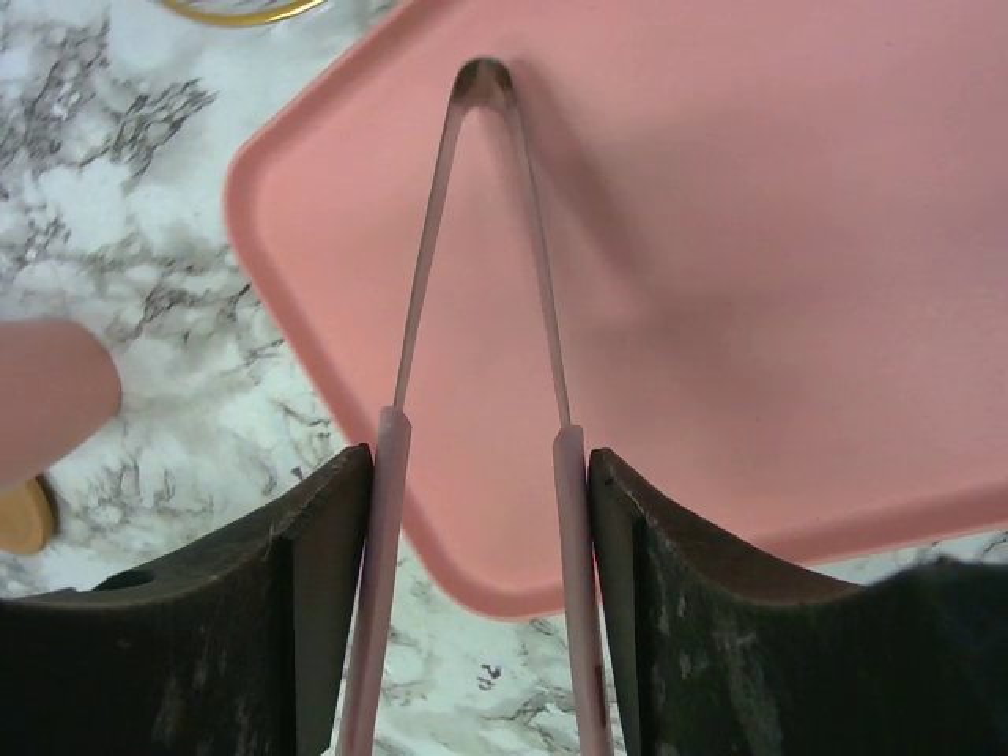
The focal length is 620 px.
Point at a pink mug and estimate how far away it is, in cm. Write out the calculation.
Position in the image: (60, 389)
Edges: (60, 320), (60, 457)
Size in pixels = 457 - 320 = 137 px
Real size ≈ 7.1 cm
Depth = focal length · real size / size in pixels = 620 · 7.1 / 137 = 32.1 cm
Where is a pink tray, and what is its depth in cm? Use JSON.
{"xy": [775, 174], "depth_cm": 17.8}
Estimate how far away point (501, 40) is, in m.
0.19
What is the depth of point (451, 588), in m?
0.28
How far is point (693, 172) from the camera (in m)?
0.19
